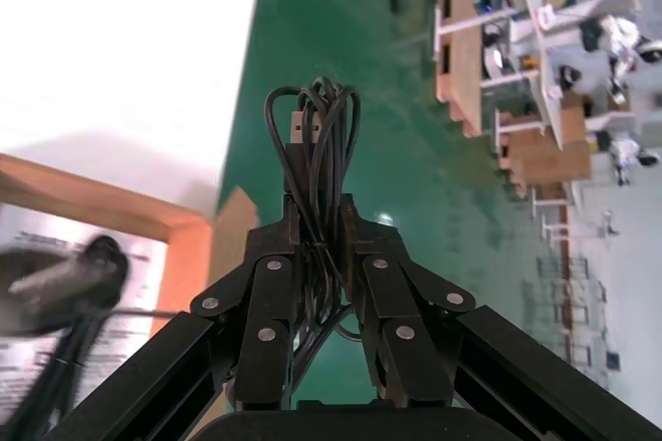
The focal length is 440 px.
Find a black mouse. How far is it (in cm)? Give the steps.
Pixel: (30, 288)
Endpoints: (40, 249), (51, 331)
Size in the image = √((51 - 40)² + (331 - 249)²) = 83 px
Physical size ≈ 6.2 cm
Depth = focal length · physical size / size in the image = 440 · 6.2 / 83 = 32.9 cm
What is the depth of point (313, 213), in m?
0.142
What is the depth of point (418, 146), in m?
2.968
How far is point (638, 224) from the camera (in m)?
4.797
